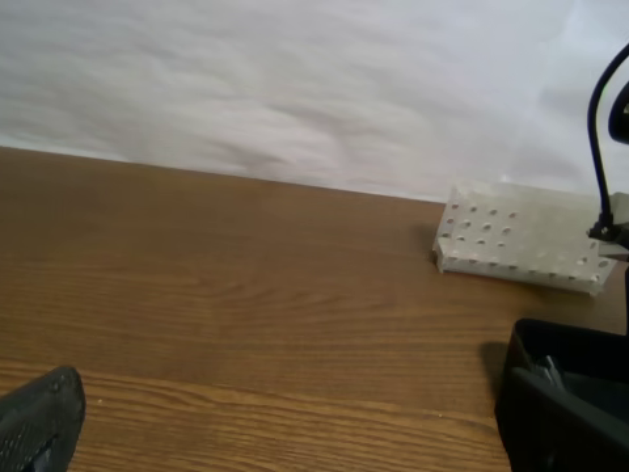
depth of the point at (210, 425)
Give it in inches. approximately 11.0 inches
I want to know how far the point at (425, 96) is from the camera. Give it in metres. approximately 0.586 metres
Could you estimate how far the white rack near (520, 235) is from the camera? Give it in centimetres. approximately 46.7 centimetres
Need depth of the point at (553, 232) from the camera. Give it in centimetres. approximately 46.4 centimetres
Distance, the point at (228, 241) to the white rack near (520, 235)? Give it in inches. approximately 12.5 inches
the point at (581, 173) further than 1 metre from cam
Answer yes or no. no
